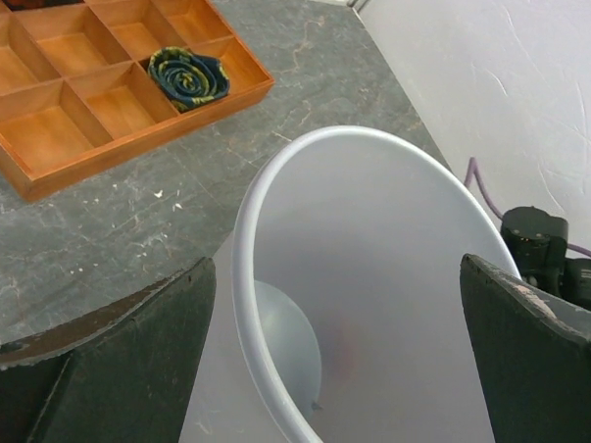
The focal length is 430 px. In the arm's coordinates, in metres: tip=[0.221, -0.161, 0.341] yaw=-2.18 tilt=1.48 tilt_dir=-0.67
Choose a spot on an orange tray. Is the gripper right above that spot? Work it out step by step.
Orange tray: pixel (47, 119)
Spot straight below the gripper: (254, 315)
Offset right in the image ≈ -0.150 m
Offset up in the image ≈ 0.257 m
Image right, in the arm's axes = (cos(yaw), sin(yaw)) = (cos(-2.18), sin(-2.18)) = (-0.572, -0.820)
Image up, in the arm's axes = (-sin(yaw), cos(yaw)) = (0.820, -0.572)
Move = offset right × image right + offset up × image up = -0.150 × (-0.572, -0.820) + 0.257 × (0.820, -0.572) = (0.297, -0.024) m
New position = tip + move = (0.221, -0.161) + (0.297, -0.024) = (0.518, -0.185) m
Distance to move = √(0.297² + (-0.024)²) = 0.298 m
Lined up (within 0.02 m)? 0.298 ≥ 0.02, so no
